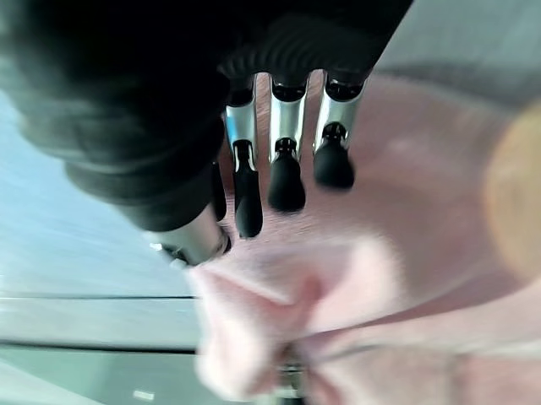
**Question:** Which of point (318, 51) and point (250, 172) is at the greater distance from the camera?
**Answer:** Point (250, 172)

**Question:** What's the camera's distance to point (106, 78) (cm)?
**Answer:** 4.3 cm

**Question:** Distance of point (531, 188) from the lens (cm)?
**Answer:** 18.3 cm

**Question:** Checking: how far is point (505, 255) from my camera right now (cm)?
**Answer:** 20.6 cm

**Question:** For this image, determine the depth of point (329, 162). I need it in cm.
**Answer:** 13.7 cm

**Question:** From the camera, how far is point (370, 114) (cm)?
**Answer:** 16.9 cm

